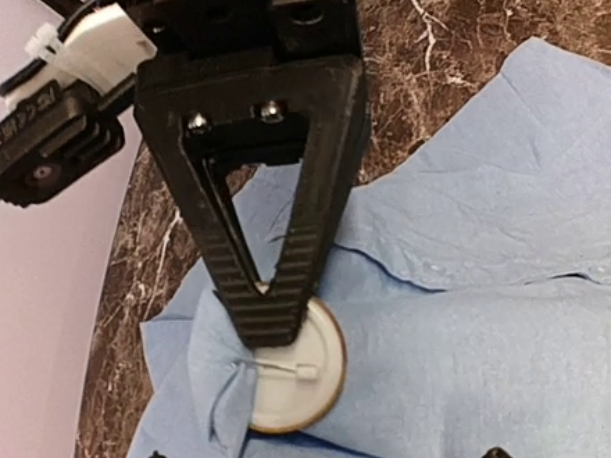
> Could you estimate how far the brooch at column 299, row 375 is from the camera? Answer in millimetres. Number only.
124
> Of pixel column 78, row 349 and pixel column 218, row 38, which is a longer way from the camera?
pixel column 78, row 349
> Which object lies further away from the lens, pixel column 272, row 32 or pixel column 82, row 272?
pixel column 82, row 272
> Less than 60 millimeters between the lens and pixel column 238, row 260? Answer yes or no.
No
> Estimate how far the brooch at column 299, row 375 lies from pixel column 82, row 272 in the physical scene. Answer in millimetres. Number only.
609
> I want to know how far pixel column 297, row 361 is from the camera. Answer in millimetres. Number only.
127
> Checking: how far is pixel column 178, row 102 from my camera right now? Answer in millimetres. Number only.
124
